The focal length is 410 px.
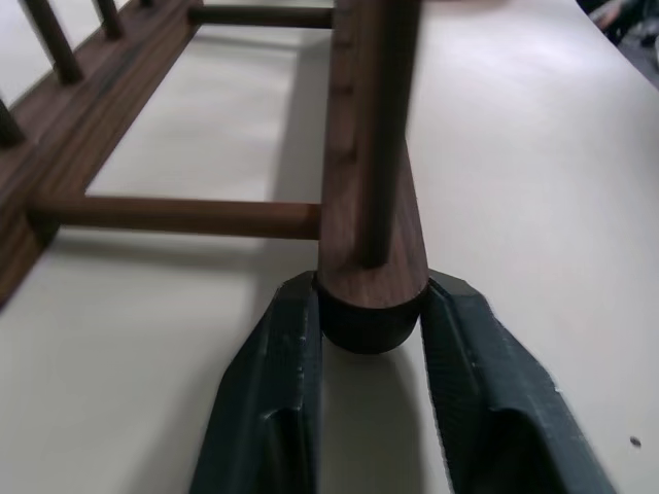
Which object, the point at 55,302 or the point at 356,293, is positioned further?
the point at 55,302

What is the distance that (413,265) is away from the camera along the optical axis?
0.09 meters

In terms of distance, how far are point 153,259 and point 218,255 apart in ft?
0.06

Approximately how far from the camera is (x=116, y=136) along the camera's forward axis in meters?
0.15

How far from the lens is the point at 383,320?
3.23 inches

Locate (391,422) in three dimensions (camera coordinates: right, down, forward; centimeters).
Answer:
(1.4, 3.8, 9.0)

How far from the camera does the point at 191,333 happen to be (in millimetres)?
101

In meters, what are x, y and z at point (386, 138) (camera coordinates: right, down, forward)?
(0.009, -0.018, 0.065)

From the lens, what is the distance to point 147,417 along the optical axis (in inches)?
3.43

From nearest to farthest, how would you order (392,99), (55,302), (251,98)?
(392,99) → (55,302) → (251,98)

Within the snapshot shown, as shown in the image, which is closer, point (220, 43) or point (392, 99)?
point (392, 99)

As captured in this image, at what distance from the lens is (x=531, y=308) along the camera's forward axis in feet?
0.38

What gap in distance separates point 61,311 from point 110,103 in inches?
3.46

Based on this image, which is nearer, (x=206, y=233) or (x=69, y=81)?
(x=206, y=233)

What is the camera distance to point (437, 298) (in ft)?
0.26

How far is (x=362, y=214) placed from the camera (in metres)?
0.08

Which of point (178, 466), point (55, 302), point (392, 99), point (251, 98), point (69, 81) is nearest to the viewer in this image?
point (392, 99)

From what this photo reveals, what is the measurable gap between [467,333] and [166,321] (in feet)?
0.24

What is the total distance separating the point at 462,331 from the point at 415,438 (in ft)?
0.11

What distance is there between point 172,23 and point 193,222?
145 mm

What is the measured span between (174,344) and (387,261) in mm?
55

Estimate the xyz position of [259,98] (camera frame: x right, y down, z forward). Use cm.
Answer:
(-3.1, -6.8, 18.1)

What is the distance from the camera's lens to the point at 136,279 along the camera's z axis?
0.11 metres
